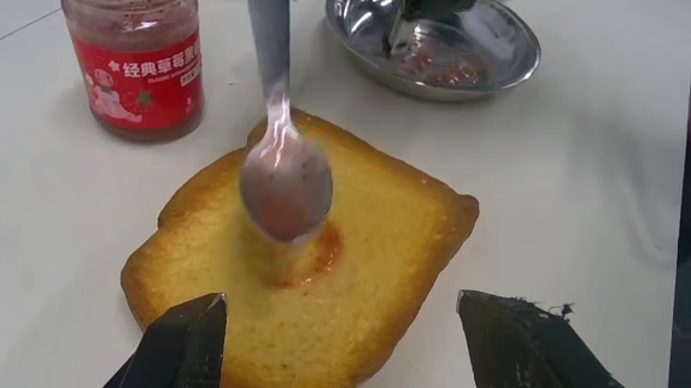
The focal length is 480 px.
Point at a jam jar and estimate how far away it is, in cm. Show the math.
Pixel: (134, 56)
Opposite edges: (78, 58), (201, 52)
Span in the image = √((201 - 78)² + (58 - 52)²) = 123 px
Real span ≈ 5.3 cm
Distance from the camera = focal length × real span / span in the image = 480 × 5.3 / 123 = 20.7 cm
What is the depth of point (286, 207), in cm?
15.4
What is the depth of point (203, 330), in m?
0.083
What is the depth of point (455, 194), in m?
0.216
